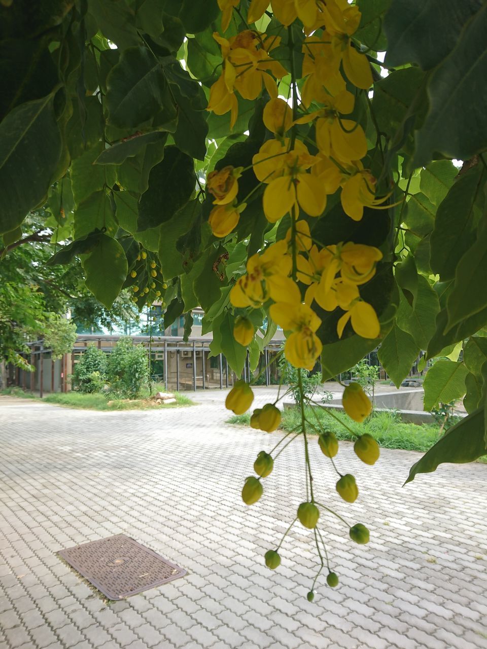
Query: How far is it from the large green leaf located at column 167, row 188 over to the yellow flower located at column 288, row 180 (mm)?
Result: 274 mm.
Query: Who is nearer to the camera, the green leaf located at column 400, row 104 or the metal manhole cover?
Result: The green leaf.
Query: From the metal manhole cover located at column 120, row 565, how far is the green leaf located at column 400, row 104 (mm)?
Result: 3960 mm.
